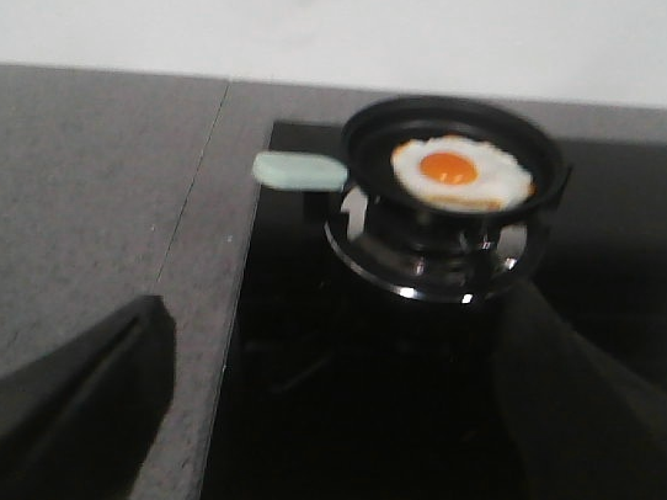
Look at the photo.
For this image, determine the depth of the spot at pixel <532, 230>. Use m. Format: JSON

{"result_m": 0.492}

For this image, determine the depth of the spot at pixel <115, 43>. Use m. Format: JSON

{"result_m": 0.685}

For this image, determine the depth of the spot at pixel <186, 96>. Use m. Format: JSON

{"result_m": 0.666}

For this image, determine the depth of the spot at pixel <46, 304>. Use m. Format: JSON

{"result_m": 0.429}

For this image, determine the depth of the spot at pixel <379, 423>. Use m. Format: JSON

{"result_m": 0.366}

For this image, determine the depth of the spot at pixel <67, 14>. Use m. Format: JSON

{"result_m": 0.663}

